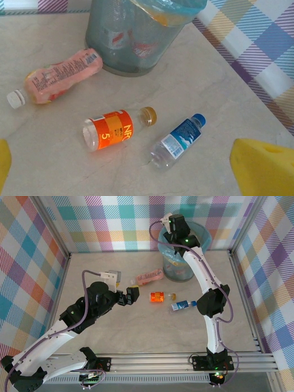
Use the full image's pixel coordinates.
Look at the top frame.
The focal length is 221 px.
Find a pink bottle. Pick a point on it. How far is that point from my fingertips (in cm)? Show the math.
Where the fingertips would meet: at (120, 150), depth ~ 9.3 cm
Pink bottle: at (57, 82), depth ~ 42.3 cm
Forward = object depth - fingertip depth = 42.3 - 9.3 = 33.0 cm
Right of the fingertips ~ -11.8 cm
Down from the fingertips ~ -0.6 cm
Total distance = sqrt(forward**2 + right**2 + down**2) = sqrt(33.0**2 + (-11.8)**2 + (-0.6)**2) = 35.1 cm
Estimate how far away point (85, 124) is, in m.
0.40
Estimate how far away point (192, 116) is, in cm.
50.0
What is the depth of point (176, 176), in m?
0.43
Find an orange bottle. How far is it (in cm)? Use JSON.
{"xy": [113, 130], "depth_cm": 39.2}
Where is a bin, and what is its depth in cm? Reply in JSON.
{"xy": [127, 38], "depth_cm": 46.2}
